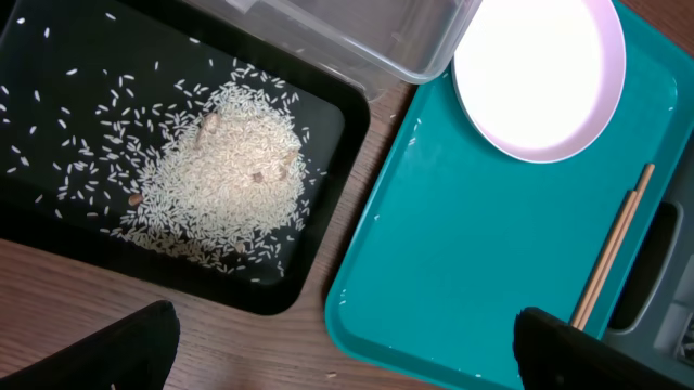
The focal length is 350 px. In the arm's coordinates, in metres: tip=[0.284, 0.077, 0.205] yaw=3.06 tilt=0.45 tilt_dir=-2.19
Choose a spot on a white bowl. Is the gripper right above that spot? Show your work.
White bowl: at (540, 57)
Where the gripper would land: (286, 217)
Error right in the image: about 0.245 m
Error up in the image: about 0.153 m
Image right, in the arm's axes = (cos(yaw), sin(yaw)) = (cos(3.06), sin(3.06)) = (-0.997, 0.082)
Image up, in the arm's axes = (-sin(yaw), cos(yaw)) = (-0.082, -0.997)
Move = error right * image right + error up * image up = 0.245 * (-0.997, 0.082) + 0.153 * (-0.082, -0.997) = (-0.257, -0.132) m
Target = tip + move = (0.284, 0.077) + (-0.257, -0.132) = (0.027, -0.055) m
Distance to move = sqrt((-0.257)^2 + (-0.132)^2) = 0.289 m
Lined up (within 0.02 m)? 0.289 >= 0.02, so no
